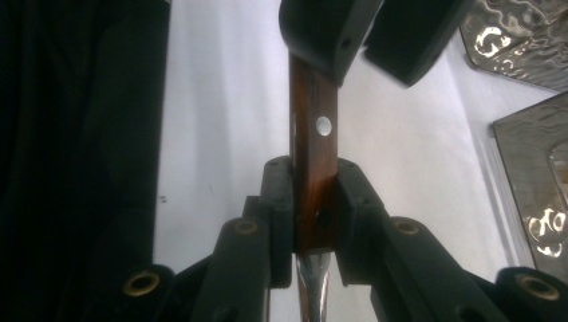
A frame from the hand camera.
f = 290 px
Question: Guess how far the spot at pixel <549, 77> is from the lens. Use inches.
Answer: 10.8

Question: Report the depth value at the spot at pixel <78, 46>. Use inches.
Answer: 6.9

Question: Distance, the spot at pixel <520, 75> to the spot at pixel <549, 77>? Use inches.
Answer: 1.3

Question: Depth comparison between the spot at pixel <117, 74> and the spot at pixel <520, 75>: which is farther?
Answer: spot at pixel <520, 75>

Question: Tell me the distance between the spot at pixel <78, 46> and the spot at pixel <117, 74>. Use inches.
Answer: 1.0

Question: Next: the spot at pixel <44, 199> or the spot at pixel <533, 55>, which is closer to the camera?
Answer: spot at pixel <44, 199>

